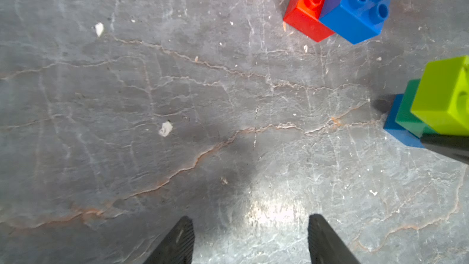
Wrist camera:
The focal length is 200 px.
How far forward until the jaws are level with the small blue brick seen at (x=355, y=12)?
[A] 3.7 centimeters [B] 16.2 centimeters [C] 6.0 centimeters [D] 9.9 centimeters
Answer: [C] 6.0 centimeters
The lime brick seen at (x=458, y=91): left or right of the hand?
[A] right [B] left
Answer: [A] right
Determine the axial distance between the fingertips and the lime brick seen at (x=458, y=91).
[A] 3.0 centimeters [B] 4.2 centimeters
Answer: [B] 4.2 centimeters
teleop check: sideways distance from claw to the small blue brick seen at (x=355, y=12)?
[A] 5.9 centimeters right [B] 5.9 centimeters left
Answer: [A] 5.9 centimeters right
